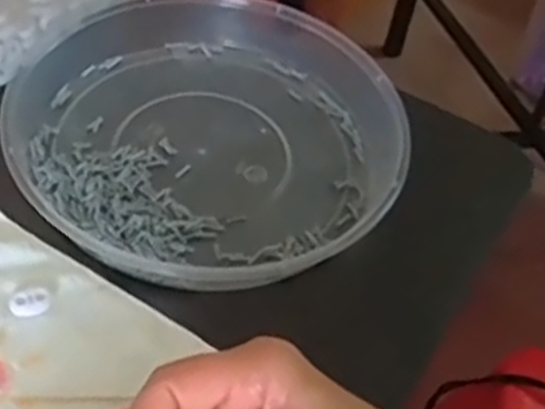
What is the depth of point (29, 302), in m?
0.436
